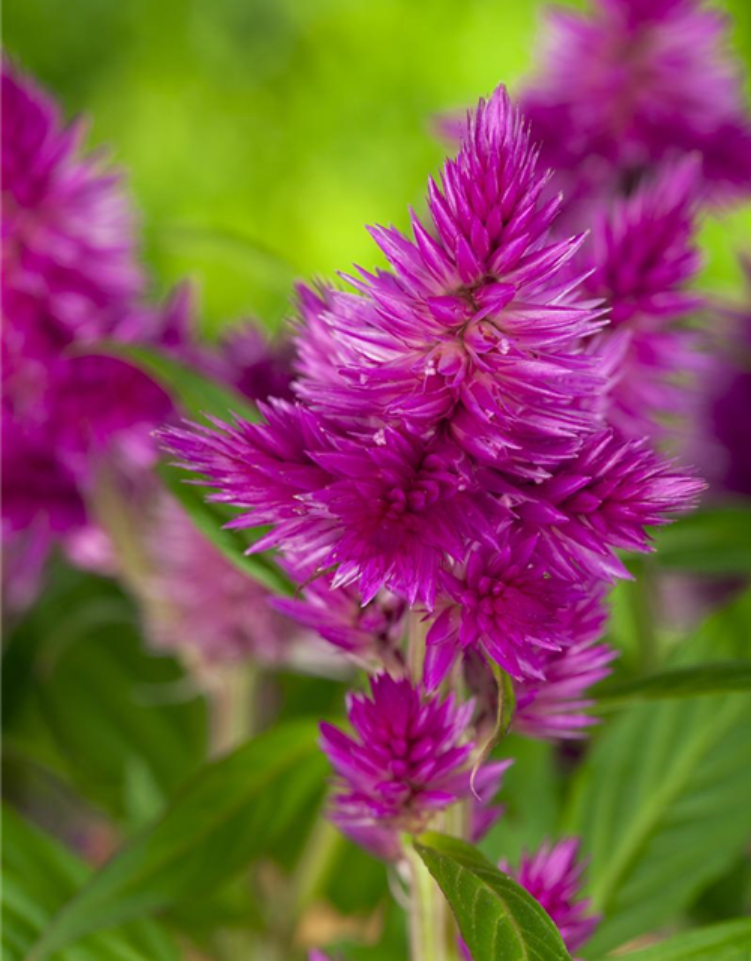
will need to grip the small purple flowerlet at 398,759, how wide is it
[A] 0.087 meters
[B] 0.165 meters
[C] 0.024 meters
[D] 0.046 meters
C

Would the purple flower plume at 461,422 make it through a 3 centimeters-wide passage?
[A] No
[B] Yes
A

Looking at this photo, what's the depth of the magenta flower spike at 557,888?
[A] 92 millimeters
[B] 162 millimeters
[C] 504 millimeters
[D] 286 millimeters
D

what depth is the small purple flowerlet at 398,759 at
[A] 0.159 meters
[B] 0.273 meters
B

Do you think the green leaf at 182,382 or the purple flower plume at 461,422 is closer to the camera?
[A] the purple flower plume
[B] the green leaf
A

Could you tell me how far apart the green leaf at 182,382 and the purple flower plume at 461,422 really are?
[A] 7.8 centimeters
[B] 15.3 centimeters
A

